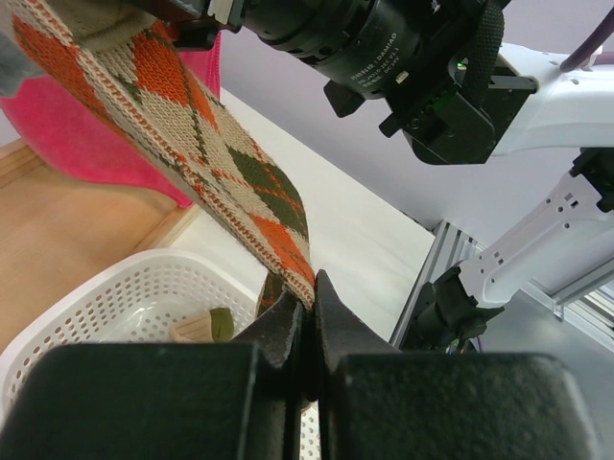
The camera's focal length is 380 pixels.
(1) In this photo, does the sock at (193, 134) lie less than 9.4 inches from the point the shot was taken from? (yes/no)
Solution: Yes.
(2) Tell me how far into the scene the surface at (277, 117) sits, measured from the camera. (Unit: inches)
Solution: Roughly 34.5 inches.
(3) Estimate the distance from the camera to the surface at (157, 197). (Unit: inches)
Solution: Roughly 22.8 inches from the viewpoint.
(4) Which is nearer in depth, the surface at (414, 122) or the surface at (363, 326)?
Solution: Closer: the surface at (363, 326)
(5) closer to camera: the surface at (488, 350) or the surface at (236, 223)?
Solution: That would be the surface at (236, 223).
